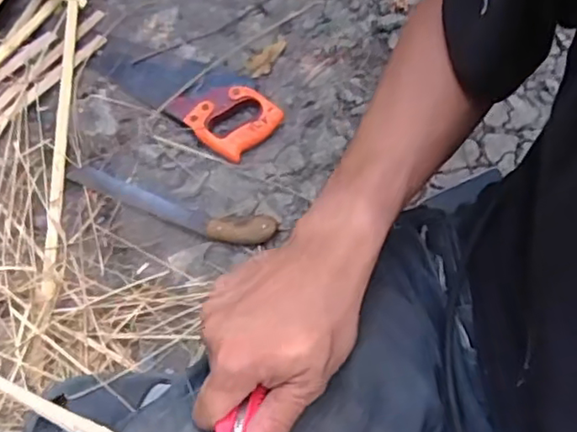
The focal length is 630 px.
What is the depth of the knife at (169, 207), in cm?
90.4
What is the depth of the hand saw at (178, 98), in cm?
97.6
